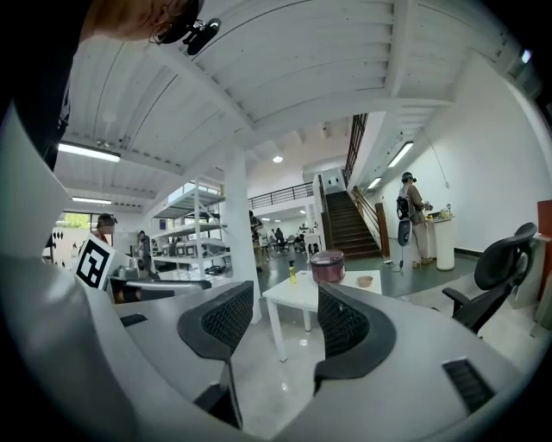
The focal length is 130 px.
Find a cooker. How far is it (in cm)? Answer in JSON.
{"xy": [328, 266], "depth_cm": 82.1}
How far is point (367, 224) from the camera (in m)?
3.960
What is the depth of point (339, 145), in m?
6.696
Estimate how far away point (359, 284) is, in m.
0.767
